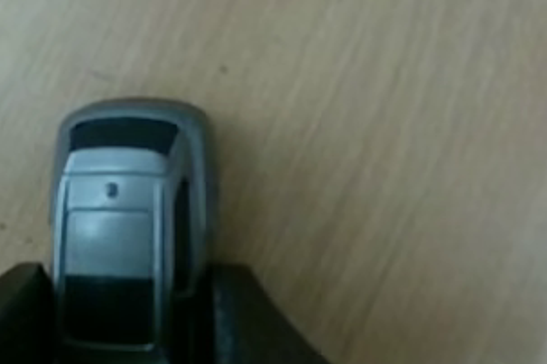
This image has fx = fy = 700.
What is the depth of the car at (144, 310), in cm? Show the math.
True size ≈ 2.1 cm
Edges: (57, 308), (199, 312)
Apparent size = √((199 − 57)² + (312 − 308)²) = 142 px
Depth = focal length × true size ÷ apparent size = 700 × 2.1 ÷ 142 = 10.4 cm
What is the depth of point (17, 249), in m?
0.122
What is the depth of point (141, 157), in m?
0.102
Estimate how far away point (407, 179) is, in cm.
11.2
